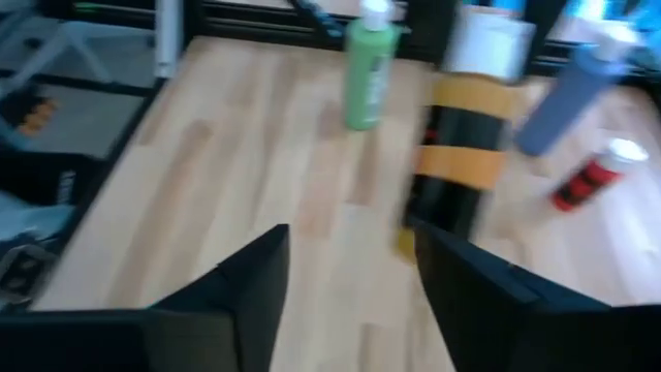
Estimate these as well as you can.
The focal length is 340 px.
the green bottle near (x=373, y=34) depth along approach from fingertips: 28.3 cm
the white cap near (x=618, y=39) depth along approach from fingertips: 24.5 cm
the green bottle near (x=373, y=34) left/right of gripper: right
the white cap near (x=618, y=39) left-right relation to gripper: right
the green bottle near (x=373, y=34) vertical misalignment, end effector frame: up by 7.7 cm
